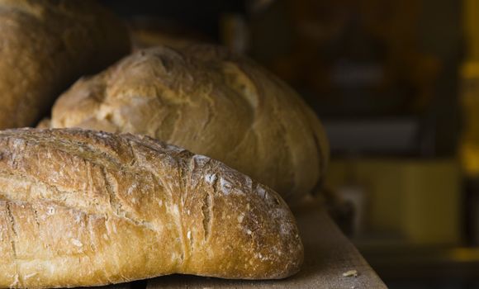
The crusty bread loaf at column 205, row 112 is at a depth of 0.966 m.
